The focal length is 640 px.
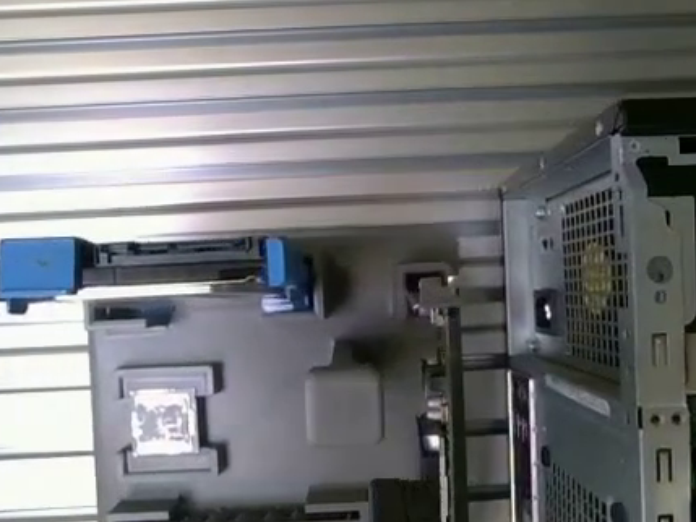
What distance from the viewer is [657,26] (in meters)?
0.384

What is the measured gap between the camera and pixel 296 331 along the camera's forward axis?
367 mm

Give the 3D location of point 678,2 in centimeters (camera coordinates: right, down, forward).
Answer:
(19.7, -15.3, 38.5)

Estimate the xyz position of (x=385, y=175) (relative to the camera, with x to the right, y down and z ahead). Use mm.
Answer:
(22, -49, 379)

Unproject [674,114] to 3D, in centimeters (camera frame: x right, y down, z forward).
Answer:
(10.9, -4.9, 21.5)

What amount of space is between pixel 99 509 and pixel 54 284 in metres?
0.203

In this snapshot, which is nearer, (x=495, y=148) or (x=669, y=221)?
(x=669, y=221)

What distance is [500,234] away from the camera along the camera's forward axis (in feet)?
1.237

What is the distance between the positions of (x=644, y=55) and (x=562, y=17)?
5.4 cm

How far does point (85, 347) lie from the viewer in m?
0.373

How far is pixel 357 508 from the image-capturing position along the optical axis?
0.341 metres

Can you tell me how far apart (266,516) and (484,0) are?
1.063 ft

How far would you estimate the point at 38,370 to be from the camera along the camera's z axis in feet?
1.225

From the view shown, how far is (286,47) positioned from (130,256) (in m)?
0.204

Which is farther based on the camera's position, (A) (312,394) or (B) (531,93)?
(B) (531,93)

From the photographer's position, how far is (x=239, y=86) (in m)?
0.382

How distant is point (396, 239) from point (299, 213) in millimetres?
59

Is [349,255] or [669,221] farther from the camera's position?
[349,255]

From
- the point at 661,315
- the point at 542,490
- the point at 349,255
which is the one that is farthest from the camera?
the point at 349,255

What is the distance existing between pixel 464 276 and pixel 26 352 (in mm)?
261

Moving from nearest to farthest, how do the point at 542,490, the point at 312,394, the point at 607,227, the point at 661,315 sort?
the point at 661,315 < the point at 312,394 < the point at 607,227 < the point at 542,490

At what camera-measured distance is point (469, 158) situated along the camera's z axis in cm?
38.0

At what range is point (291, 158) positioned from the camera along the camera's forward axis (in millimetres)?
380
